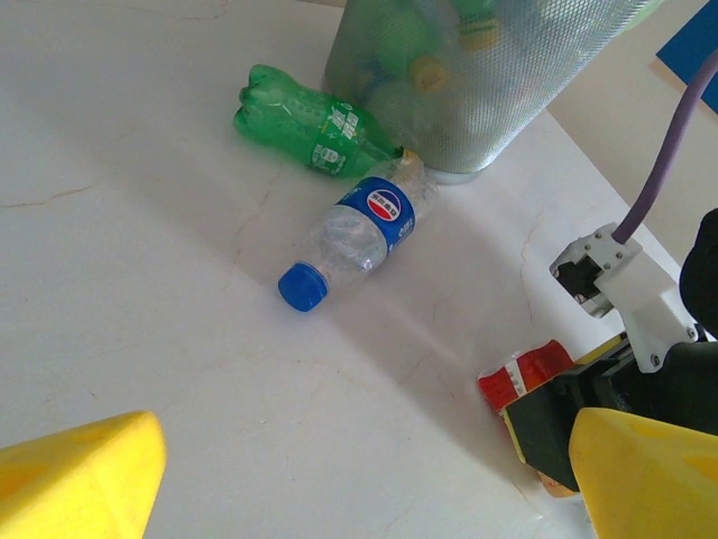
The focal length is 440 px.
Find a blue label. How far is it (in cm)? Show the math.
Location: (375, 197)
Edge pixels: (357, 185), (408, 234)
Span in the image = sqrt((408 - 357)^2 + (234 - 185)^2) = 71 px
Physical span: about 5.3 cm
Distance from the camera = focal length * physical span / span in the image = 440 * 5.3 / 71 = 32.8 cm
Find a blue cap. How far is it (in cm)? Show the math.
Location: (303, 285)
Edge pixels: (287, 271), (318, 302)
Span in the image = sqrt((318 - 287)^2 + (302 - 271)^2) = 44 px
Physical span: about 2.9 cm
Distance from the camera = focal length * physical span / span in the image = 440 * 2.9 / 44 = 29.0 cm
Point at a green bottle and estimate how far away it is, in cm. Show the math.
Location: (334, 137)
Edge pixels: (302, 161), (332, 98)
Span in the image = sqrt((332 - 302)^2 + (161 - 98)^2) = 70 px
Physical span: about 5.8 cm
Distance from the camera = focal length * physical span / span in the image = 440 * 5.8 / 70 = 36.5 cm
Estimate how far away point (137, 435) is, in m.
0.085
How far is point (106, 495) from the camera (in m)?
0.075
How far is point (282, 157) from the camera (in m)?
0.389
